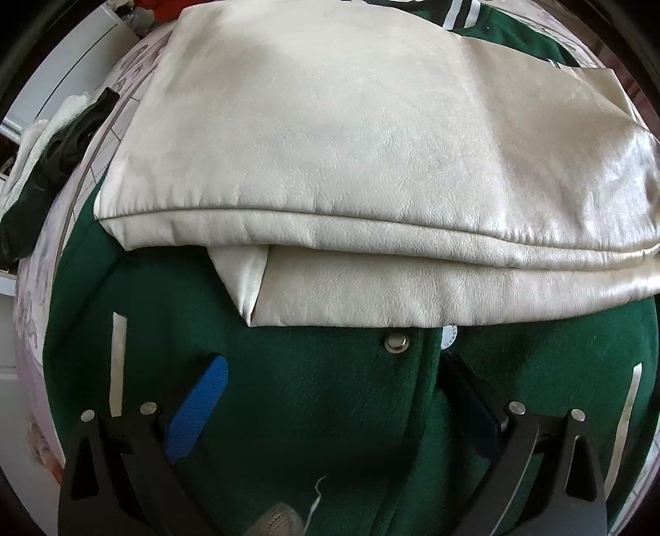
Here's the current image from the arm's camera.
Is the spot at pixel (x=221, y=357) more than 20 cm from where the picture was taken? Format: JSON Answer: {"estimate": false}
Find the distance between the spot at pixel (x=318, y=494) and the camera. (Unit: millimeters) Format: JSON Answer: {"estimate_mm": 102}
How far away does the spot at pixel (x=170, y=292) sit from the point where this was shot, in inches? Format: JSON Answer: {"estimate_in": 4.5}
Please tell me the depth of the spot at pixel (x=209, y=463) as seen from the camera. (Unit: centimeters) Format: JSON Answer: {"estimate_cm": 10.6}
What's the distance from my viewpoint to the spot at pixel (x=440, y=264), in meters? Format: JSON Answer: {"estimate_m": 0.091}
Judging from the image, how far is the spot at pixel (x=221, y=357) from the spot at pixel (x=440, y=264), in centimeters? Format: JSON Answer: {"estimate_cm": 10.3}
